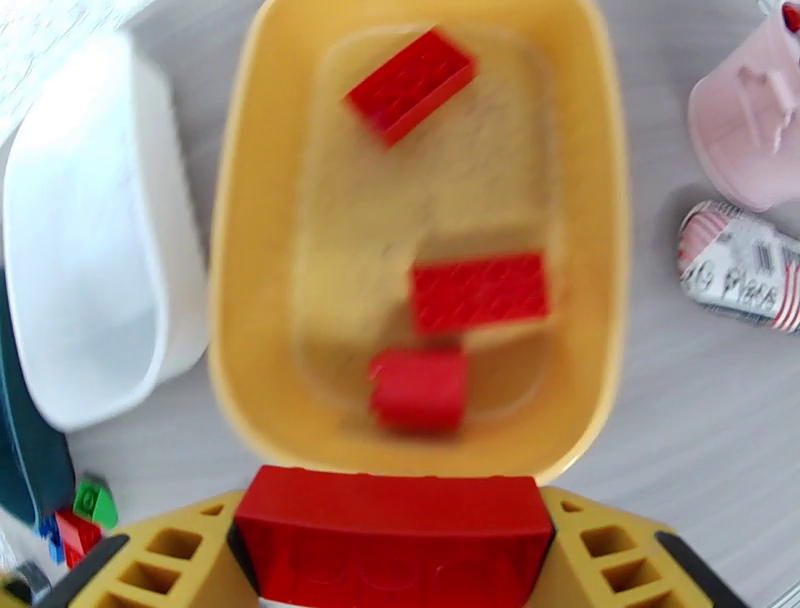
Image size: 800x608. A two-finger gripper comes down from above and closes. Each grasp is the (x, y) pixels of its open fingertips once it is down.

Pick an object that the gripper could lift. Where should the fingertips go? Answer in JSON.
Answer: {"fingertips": [[463, 250], [475, 338]]}

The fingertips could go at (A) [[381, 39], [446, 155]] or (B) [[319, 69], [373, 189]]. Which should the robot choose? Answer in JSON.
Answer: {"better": "A", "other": "slips"}

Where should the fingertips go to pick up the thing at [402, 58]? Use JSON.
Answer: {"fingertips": [[379, 63], [451, 120]]}

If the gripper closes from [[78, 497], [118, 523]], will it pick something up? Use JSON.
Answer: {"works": true}

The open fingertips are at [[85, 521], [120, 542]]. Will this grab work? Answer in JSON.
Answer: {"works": false, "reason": "misses"}

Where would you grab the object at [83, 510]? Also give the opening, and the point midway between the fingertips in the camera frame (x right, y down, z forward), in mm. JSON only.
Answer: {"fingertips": [[76, 483], [112, 508]], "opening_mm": 51, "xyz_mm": [-252, 155, 248]}

